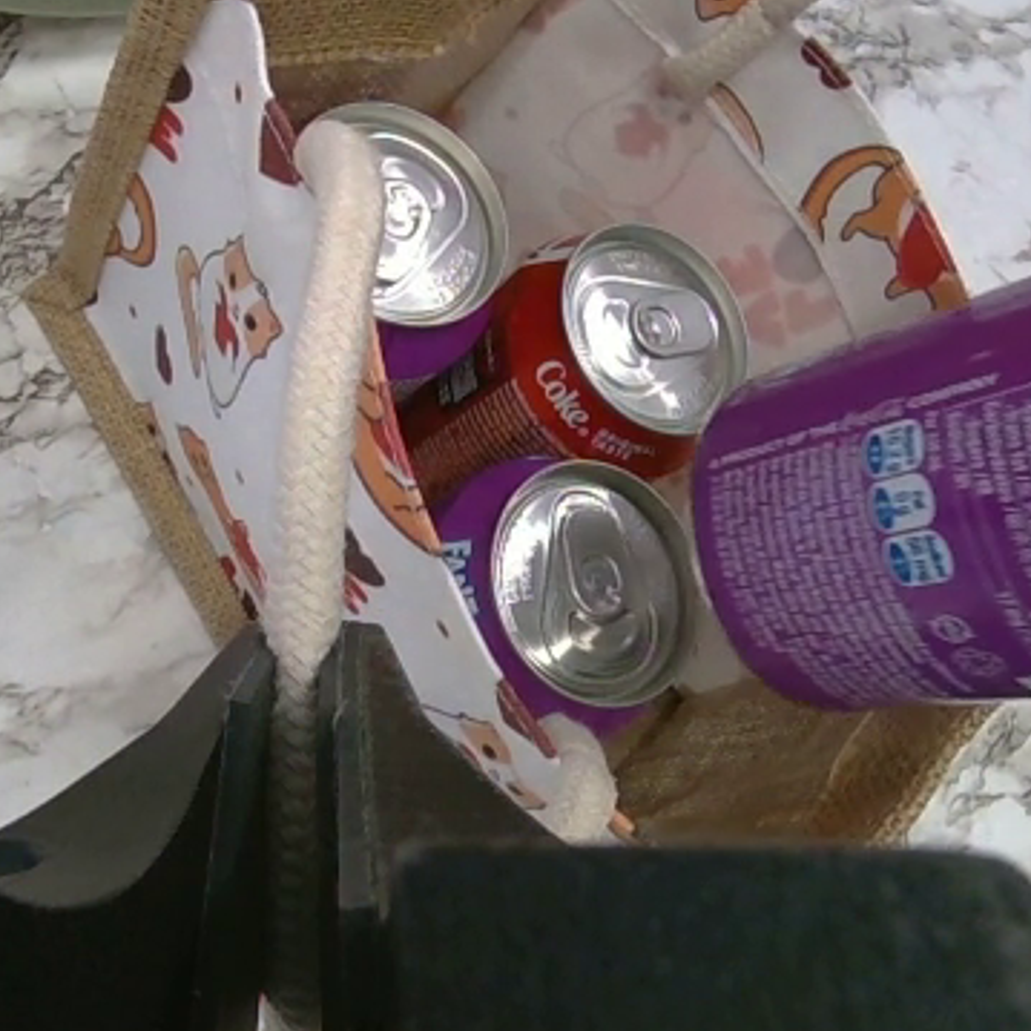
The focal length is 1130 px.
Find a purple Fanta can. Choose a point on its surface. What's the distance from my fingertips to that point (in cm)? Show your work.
Where the fingertips would meet: pixel (306, 649), depth ≈ 14.9 cm
Purple Fanta can: pixel (997, 501), depth ≈ 15.4 cm
Ahead = object depth - fingertip depth = 15.4 - 14.9 = 0.5 cm
Right of the fingertips ≈ 9.5 cm
Down from the fingertips ≈ -2.0 cm
Total distance = sqrt(ahead^2 + right^2 + down^2) = sqrt(0.5^2 + 9.5^2 + (-2.0)^2) = 9.7 cm
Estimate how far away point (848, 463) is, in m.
0.174
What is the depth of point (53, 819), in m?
0.083
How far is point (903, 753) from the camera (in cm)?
23.4
